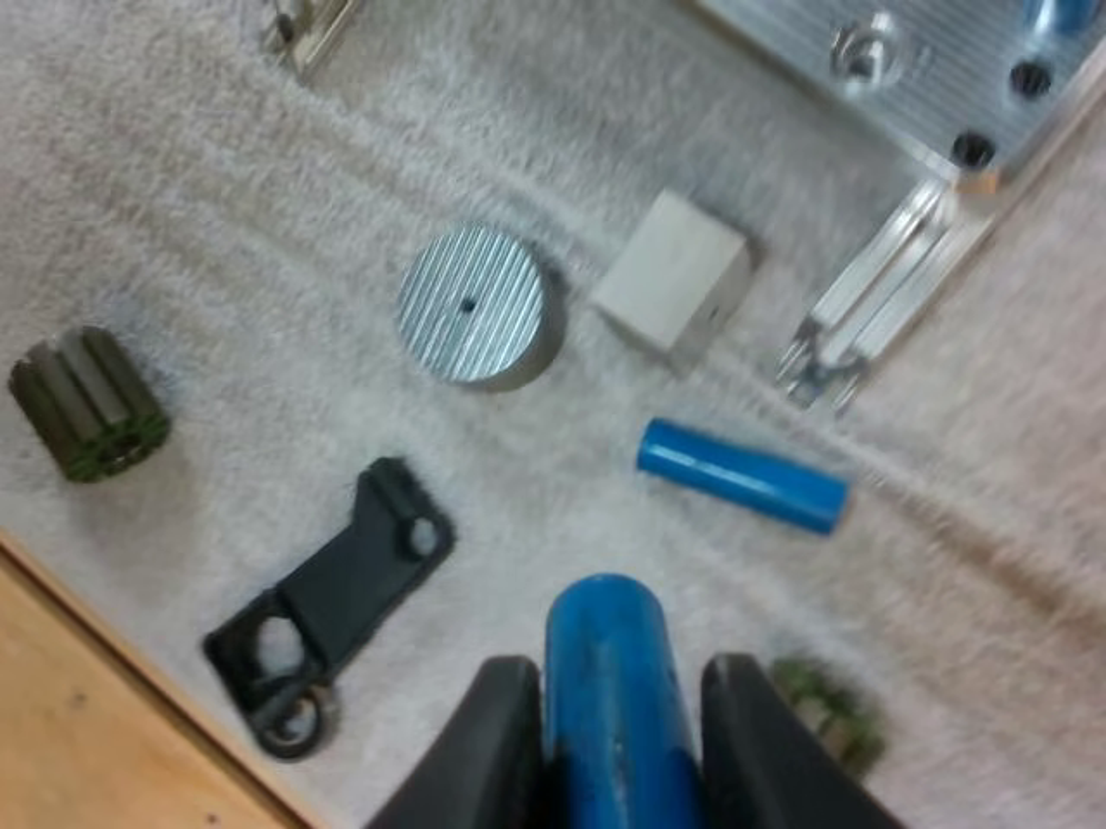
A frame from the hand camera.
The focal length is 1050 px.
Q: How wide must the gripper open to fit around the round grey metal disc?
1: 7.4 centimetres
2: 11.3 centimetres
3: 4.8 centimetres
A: 3
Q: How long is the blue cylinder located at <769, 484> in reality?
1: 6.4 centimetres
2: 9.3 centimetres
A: 1
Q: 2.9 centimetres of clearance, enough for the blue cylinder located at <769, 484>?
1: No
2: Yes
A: 2
